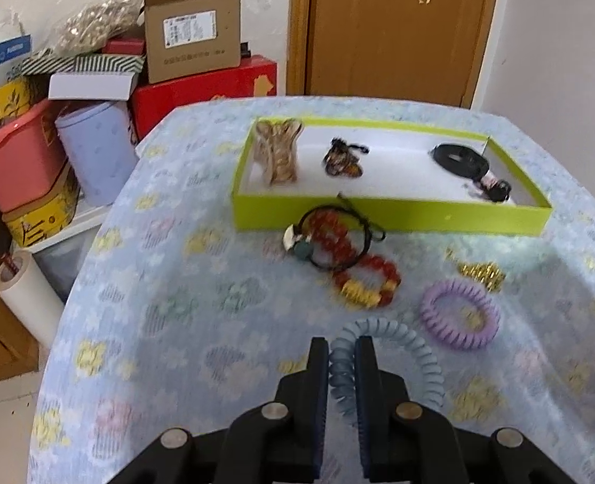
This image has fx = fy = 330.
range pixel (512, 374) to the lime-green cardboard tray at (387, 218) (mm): 143
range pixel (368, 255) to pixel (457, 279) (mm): 67
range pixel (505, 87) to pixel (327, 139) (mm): 1354
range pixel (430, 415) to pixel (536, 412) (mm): 137
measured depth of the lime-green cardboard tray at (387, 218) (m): 0.241
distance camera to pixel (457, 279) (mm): 211
